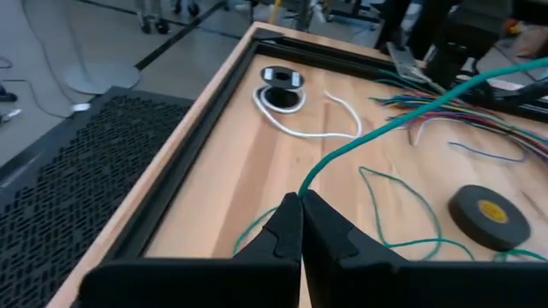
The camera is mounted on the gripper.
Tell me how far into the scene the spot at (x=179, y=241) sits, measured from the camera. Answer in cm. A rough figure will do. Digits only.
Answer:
24
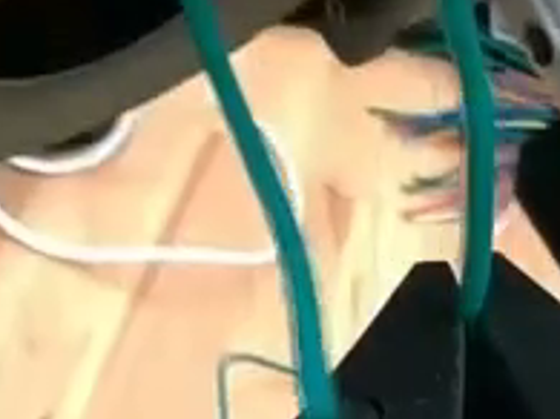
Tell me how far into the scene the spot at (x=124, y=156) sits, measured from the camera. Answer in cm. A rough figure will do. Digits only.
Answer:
44
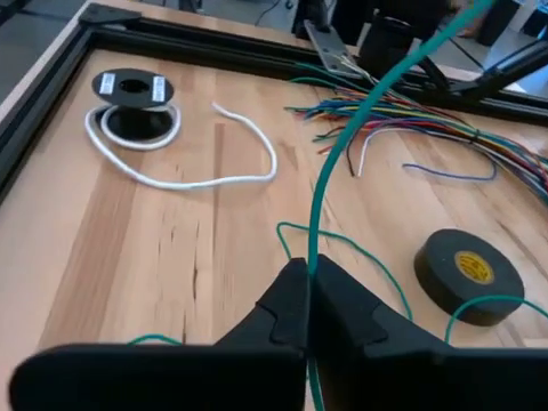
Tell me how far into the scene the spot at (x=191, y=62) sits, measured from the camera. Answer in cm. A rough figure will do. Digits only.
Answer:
45
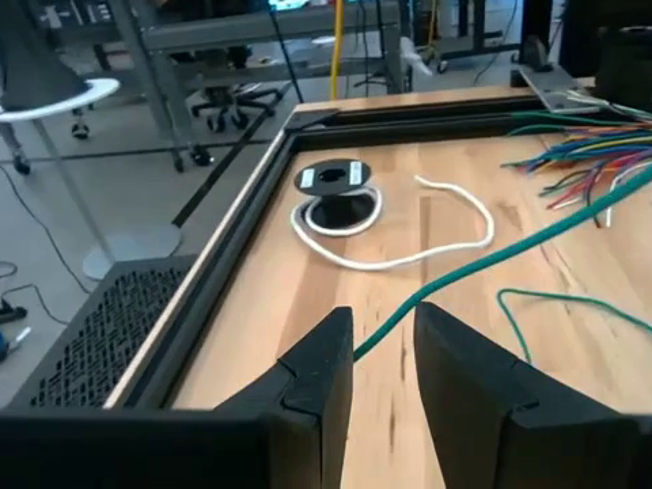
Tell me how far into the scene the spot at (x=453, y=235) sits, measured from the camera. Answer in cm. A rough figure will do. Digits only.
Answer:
34
